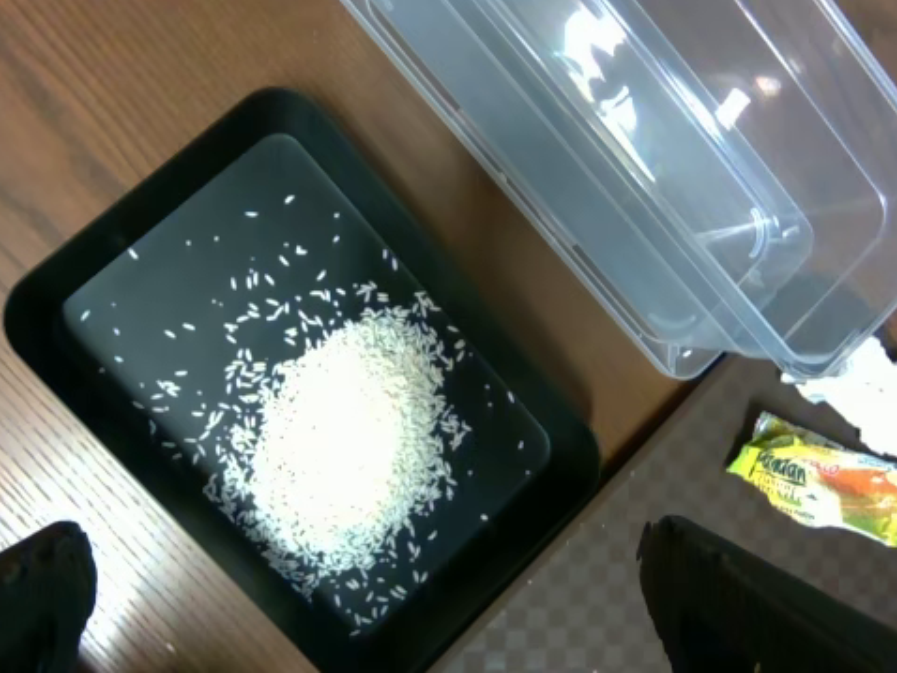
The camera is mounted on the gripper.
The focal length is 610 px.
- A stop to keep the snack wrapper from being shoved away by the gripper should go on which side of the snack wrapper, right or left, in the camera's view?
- right
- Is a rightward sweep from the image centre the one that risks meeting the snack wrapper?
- yes
